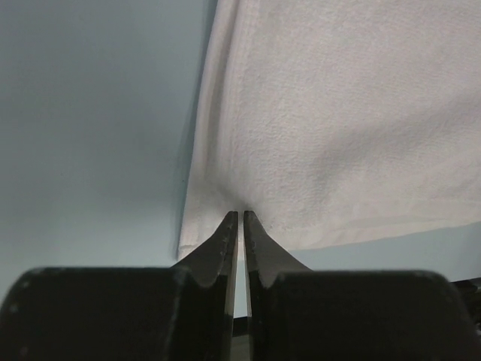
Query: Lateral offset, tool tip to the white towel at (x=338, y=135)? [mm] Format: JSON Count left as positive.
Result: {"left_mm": -56}
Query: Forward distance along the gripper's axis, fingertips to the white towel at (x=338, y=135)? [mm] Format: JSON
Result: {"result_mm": 46}
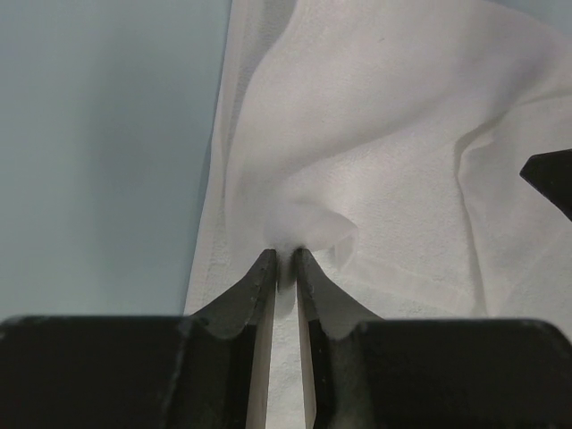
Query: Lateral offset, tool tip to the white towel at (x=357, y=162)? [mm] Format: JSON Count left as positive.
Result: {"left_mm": -41}
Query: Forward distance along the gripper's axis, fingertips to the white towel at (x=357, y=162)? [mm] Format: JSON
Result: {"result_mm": 57}
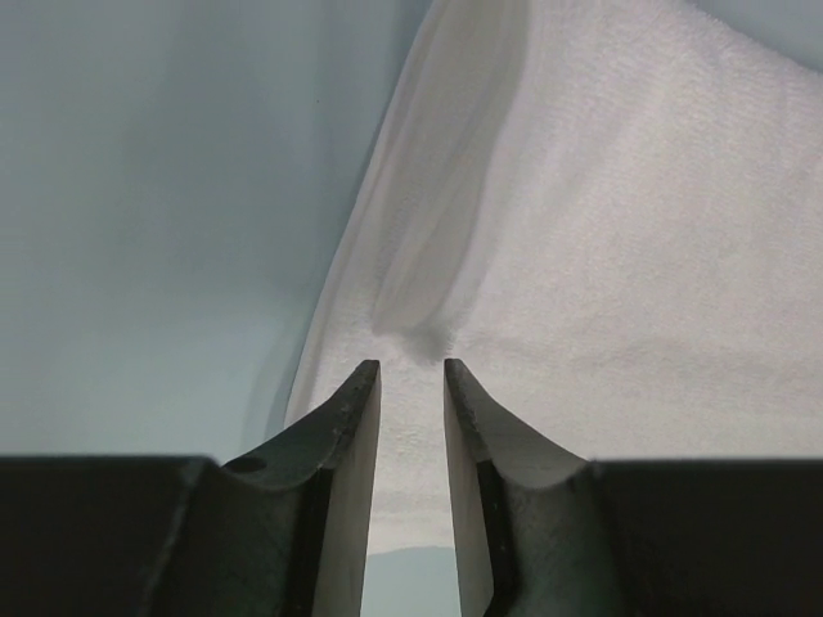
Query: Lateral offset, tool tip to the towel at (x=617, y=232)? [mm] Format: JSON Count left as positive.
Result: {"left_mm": -68}
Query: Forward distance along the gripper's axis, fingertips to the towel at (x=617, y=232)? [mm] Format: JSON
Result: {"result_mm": 40}
